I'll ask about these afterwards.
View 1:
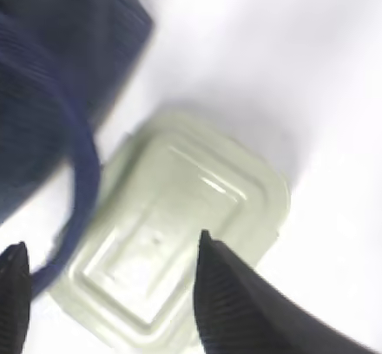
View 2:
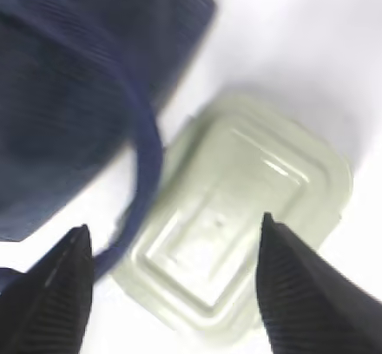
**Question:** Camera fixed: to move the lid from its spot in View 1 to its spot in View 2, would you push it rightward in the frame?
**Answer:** yes

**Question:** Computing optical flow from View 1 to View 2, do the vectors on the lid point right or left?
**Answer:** right

